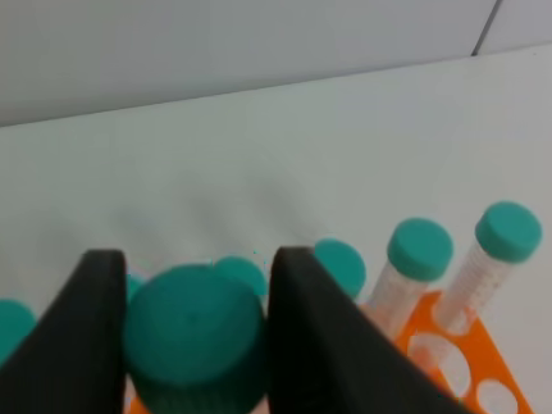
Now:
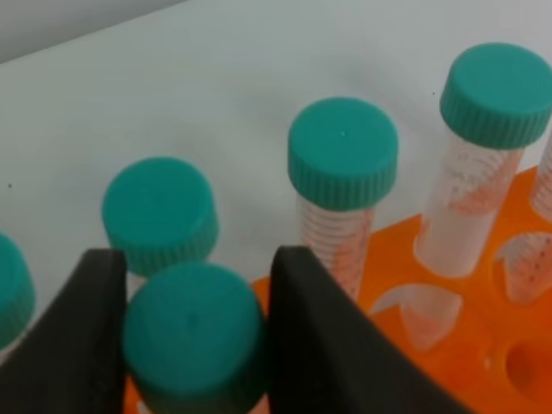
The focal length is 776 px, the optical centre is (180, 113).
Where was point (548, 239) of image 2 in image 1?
hidden
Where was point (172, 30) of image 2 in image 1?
[142, 128]
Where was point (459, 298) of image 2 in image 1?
hidden
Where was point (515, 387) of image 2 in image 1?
out of view
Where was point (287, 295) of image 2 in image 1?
on the gripper
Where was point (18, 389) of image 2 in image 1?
on the gripper
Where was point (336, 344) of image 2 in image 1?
on the gripper
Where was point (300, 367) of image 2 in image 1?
on the gripper
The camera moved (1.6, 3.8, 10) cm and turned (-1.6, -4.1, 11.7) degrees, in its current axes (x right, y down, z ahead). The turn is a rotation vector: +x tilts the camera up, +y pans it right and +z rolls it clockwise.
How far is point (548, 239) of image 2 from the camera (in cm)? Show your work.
In image 1: hidden, so can't triangulate
Depth ≈ 19.0 cm
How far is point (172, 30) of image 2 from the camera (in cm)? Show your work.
In image 1: (142, 128)
Lens distortion: small
With the camera's turn undone = (142, 128) rotated by (1.6, 4.1, -11.7) degrees = (199, 108)
Parallax in y = 108 − 30 = 78 px
Pixels from centre = 108 − 113 = -5 px
Depth = (focal length × move down − pixels from centre × move ahead) / parallax = (776 × 3.8 − (-5) × 10) / 78 = (2948.8 − (-50)) / 78 = 2998.8 / 78 = 38.4 cm
